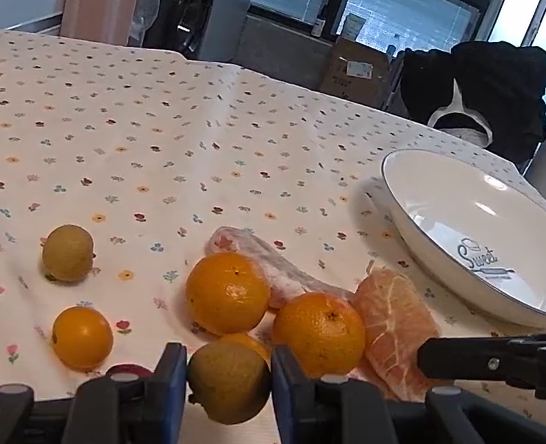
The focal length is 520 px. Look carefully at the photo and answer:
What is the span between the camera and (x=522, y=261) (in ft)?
1.317

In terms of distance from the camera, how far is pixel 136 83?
46.3cm

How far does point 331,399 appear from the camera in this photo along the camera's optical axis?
10.4 centimetres

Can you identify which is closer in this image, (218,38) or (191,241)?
(191,241)

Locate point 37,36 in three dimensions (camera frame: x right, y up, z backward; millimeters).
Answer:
(-257, 209, -498)

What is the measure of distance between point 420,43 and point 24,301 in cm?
289.7

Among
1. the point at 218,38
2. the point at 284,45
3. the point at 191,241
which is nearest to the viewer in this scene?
the point at 191,241

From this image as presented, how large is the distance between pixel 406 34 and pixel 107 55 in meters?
2.572

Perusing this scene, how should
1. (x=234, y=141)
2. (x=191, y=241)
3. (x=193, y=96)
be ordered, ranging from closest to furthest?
(x=191, y=241), (x=234, y=141), (x=193, y=96)

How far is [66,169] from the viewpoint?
0.306 m

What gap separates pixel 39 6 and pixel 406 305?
110.0 centimetres

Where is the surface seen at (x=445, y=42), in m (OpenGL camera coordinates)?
(0.995, 1.019, -2.677)

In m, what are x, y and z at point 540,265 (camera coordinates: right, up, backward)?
(0.231, -0.036, -0.398)

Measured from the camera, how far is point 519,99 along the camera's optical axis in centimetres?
121.1

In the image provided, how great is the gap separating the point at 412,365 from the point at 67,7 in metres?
1.199

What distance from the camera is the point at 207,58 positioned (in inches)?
94.91

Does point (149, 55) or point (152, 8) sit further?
point (152, 8)

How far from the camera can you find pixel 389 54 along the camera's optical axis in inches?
106.96

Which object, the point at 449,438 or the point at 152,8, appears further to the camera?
the point at 152,8

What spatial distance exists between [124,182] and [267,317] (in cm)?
13.2

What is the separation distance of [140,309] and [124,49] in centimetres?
39.9

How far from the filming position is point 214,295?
22.4 centimetres

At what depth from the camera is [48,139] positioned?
32.9cm
